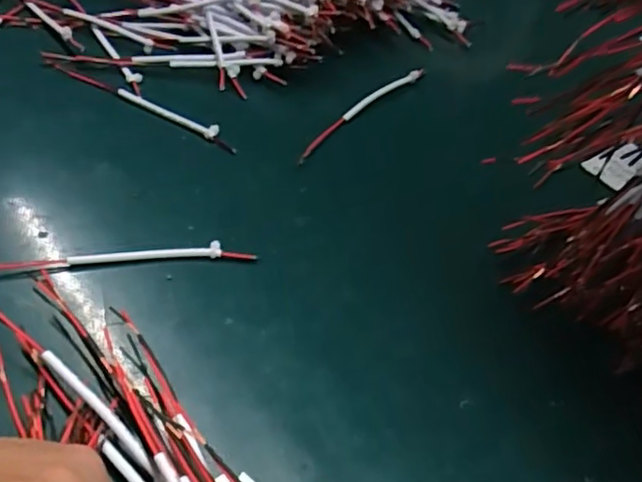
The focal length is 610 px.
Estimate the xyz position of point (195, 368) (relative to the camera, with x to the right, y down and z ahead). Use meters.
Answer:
(-0.056, 0.056, 0.268)

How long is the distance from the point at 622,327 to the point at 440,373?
0.309 ft

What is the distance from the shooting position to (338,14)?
17.26 inches

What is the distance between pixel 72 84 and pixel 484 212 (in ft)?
0.895

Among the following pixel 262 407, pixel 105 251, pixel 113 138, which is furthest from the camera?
pixel 113 138

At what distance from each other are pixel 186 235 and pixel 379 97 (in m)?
0.179

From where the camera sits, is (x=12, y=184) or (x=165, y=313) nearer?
(x=165, y=313)

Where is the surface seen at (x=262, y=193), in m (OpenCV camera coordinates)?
(-0.033, -0.027, 0.343)

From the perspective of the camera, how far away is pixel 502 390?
281mm

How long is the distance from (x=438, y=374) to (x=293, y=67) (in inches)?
9.46

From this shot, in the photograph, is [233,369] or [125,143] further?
[125,143]

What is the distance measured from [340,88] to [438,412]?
0.239 metres

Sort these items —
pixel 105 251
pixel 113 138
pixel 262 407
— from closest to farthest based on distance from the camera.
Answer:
pixel 262 407 < pixel 105 251 < pixel 113 138

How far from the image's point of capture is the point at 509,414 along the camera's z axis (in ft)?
0.896

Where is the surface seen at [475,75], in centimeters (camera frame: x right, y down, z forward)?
(11.4, -12.2, 45.3)

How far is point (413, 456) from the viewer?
0.828 ft

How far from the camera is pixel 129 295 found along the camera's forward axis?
0.289 metres

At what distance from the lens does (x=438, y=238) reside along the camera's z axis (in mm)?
337

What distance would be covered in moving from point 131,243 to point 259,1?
0.211 meters

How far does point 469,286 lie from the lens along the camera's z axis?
0.320 metres

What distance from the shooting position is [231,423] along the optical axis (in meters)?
0.253

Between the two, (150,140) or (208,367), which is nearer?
(208,367)

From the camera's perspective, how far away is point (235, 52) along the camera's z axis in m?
0.417
